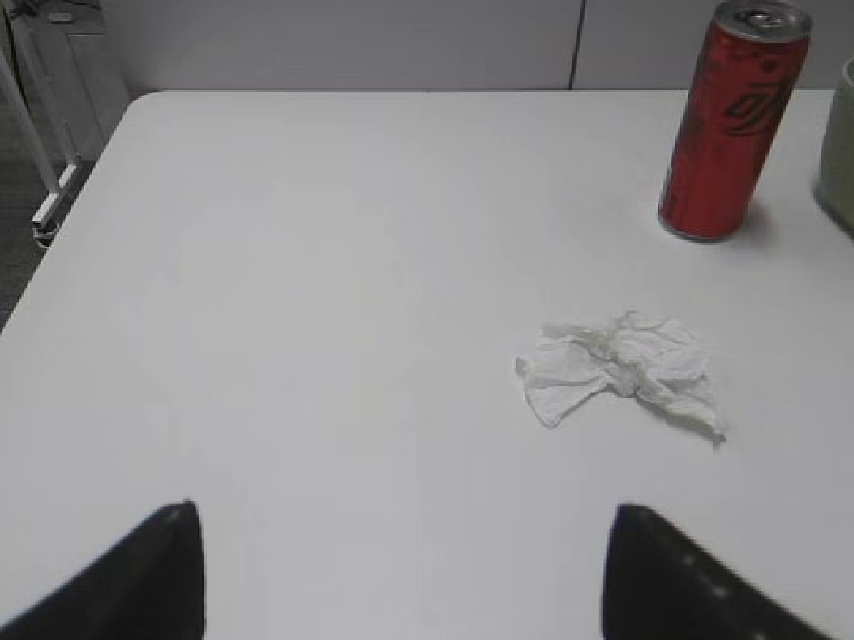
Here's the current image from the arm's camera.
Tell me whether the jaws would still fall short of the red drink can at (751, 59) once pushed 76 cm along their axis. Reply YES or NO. NO
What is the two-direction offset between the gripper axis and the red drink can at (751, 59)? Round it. It's 20 cm to the right and 7 cm up.
